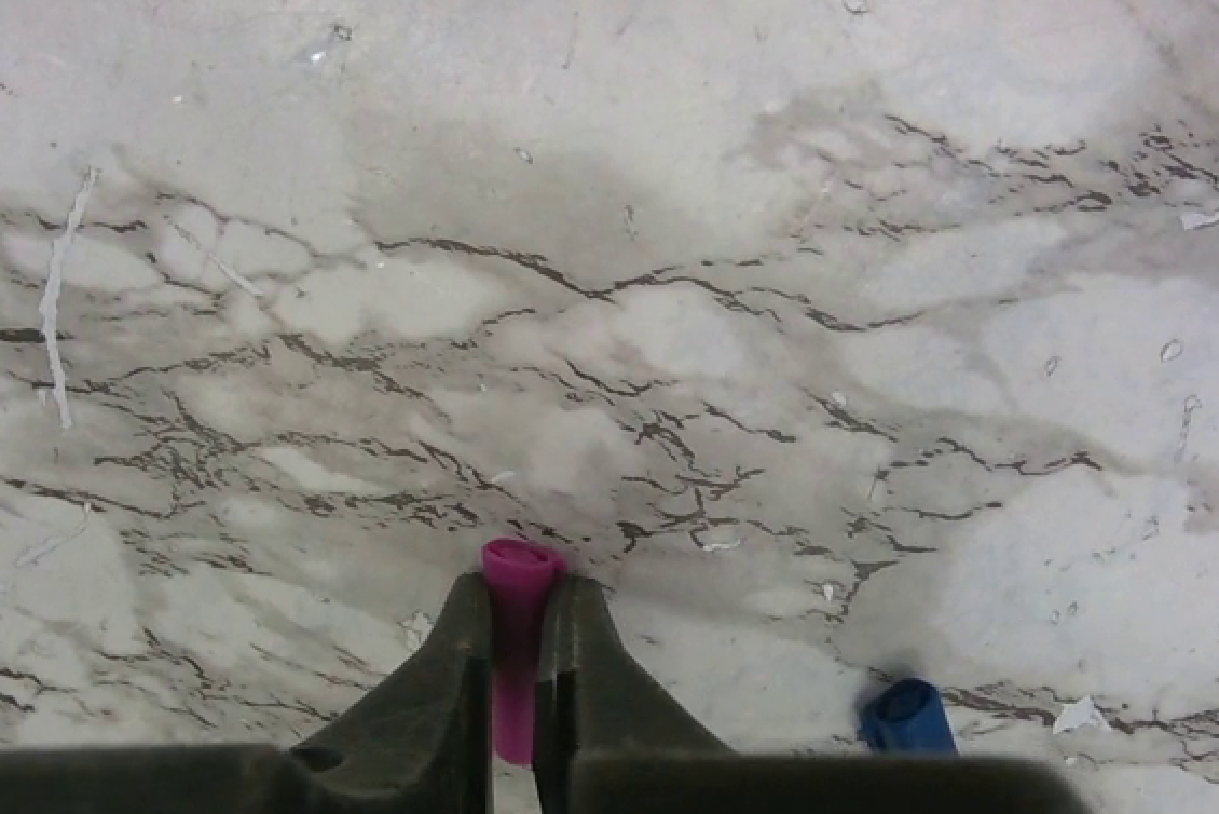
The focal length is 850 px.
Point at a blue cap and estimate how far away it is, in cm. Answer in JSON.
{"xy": [909, 713], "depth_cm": 14.9}
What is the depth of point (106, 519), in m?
0.149
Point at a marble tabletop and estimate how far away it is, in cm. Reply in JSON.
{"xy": [738, 290], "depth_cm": 13.2}
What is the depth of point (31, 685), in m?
0.162
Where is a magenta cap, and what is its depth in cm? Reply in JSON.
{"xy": [518, 573], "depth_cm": 14.0}
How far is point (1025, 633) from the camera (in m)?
0.153
